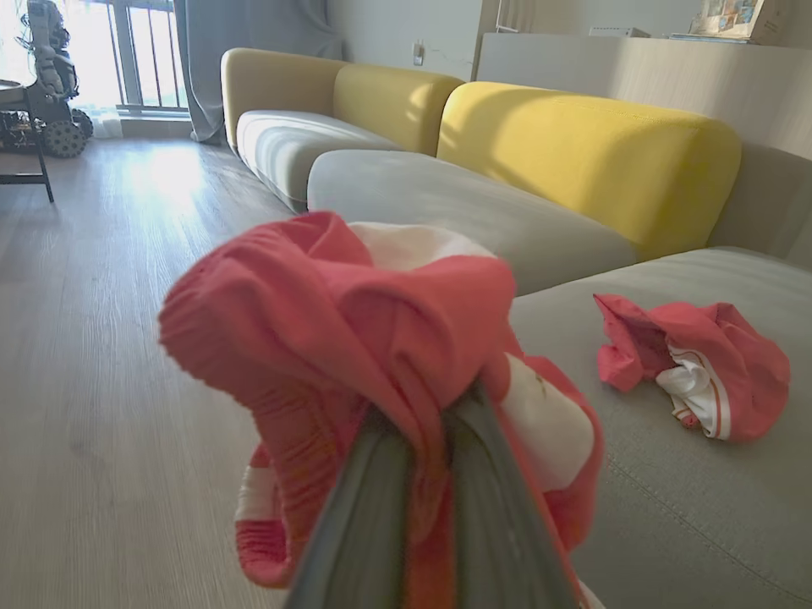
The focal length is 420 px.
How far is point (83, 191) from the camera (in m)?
1.82
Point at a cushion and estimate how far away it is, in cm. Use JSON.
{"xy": [381, 187], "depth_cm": 122.4}
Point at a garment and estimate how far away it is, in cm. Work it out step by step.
Pixel: (683, 345)
Opposite edges: (686, 425), (694, 307)
Size in the image = √((694 - 686)² + (425 - 307)²) = 118 px
True size ≈ 12.7 cm
Distance from the camera = focal length × true size / size in the image = 420 × 12.7 / 118 = 45.2 cm
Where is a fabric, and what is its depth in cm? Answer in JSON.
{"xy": [626, 161], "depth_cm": 113.4}
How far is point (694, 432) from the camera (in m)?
0.43
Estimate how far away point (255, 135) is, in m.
2.12
